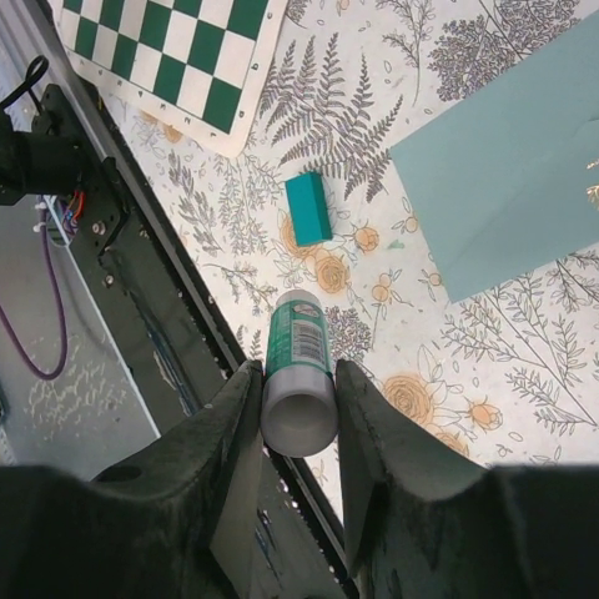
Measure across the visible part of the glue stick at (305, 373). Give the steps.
Actual size: about 1.5 cm
Edges: (266, 373), (330, 373)
Apparent size = 330 - 266 = 64 px
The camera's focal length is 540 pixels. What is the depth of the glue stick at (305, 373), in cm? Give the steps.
Distance = focal length * actual size / apparent size = 540 * 1.5 / 64 = 12.7 cm
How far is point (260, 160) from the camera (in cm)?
42.8
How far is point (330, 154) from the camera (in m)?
0.387
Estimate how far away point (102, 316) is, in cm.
58.3
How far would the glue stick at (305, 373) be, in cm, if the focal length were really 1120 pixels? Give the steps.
Distance = focal length * actual size / apparent size = 1120 * 1.5 / 64 = 26.2 cm
